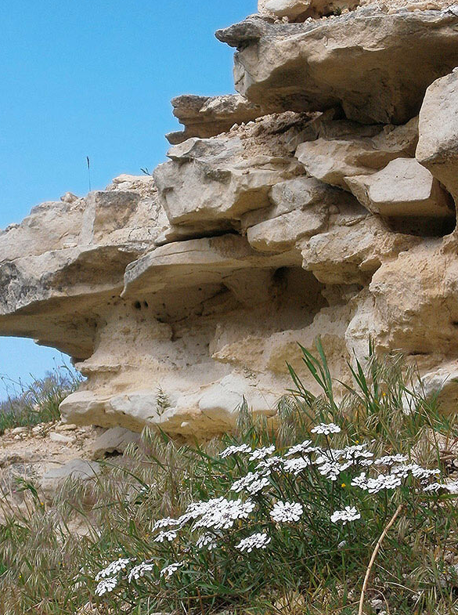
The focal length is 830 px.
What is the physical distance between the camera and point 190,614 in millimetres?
3720

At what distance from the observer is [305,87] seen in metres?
5.41

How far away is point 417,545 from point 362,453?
0.43 meters

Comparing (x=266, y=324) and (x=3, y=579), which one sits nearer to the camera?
(x=3, y=579)

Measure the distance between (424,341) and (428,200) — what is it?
82 centimetres

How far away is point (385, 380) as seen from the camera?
4.61m

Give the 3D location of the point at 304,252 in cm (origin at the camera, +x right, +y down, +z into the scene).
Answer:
(50, -36, 543)

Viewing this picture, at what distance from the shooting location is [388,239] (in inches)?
199

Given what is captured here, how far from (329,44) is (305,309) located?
84.5 inches

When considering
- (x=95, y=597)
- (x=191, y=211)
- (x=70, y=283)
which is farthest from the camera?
(x=70, y=283)

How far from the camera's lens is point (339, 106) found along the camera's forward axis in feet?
18.7

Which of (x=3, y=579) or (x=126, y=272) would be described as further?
(x=126, y=272)

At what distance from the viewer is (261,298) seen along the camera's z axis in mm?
6547

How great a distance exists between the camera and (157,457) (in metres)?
5.34

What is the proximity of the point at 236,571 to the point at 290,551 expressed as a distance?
279 mm

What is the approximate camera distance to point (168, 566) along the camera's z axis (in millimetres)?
3759

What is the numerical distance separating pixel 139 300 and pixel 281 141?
209cm

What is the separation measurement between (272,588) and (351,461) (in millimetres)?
661

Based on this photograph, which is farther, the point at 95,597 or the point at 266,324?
the point at 266,324

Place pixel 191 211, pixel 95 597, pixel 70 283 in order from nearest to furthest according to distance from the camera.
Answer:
1. pixel 95 597
2. pixel 191 211
3. pixel 70 283

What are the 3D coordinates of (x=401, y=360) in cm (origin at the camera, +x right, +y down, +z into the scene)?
(99, 31, 479)

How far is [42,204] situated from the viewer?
26.0 ft

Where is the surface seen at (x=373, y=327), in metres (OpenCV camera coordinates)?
(0.88, 0.12, 5.02)
